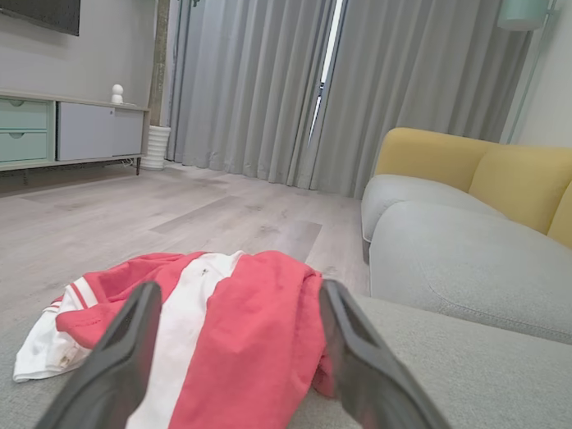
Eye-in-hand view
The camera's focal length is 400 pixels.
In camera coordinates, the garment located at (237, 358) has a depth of 23.6 cm.
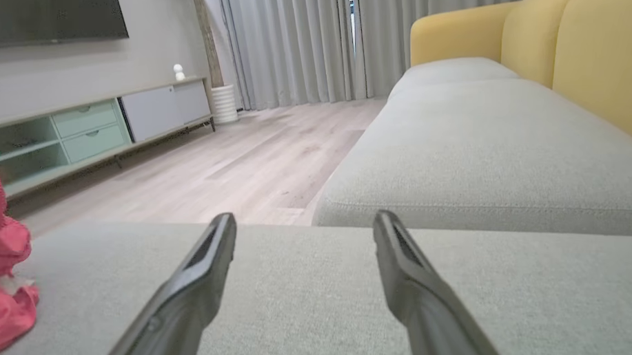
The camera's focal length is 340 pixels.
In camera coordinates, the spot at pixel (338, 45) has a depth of 349.6 cm.
